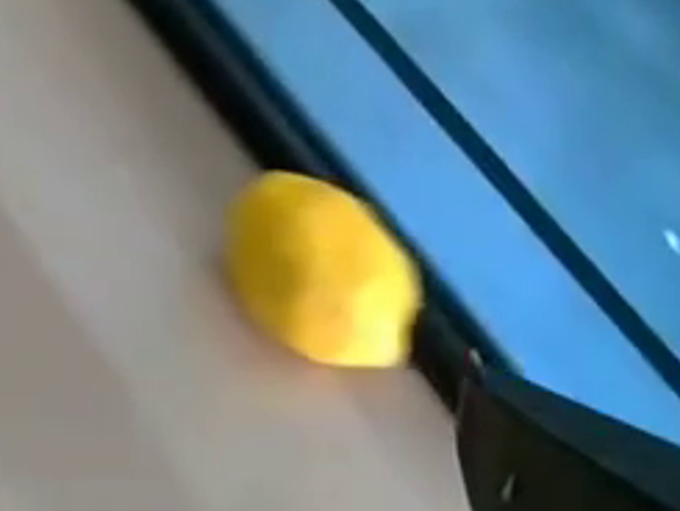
The z-distance from the camera to the spot at pixel 664,498 is 79 millimetres.
The z-distance from the camera to the spot at pixel 303,6 is 1841 millimetres.
The z-distance from the camera to the spot at pixel 259,165 is 344 millimetres.
The z-distance from the camera to the spot at pixel 240,323 is 304 millimetres.
The z-distance from the camera to the spot at pixel 514,287 is 1710 millimetres.
The z-distance from the camera to the spot at pixel 29,95 is 306 millimetres.
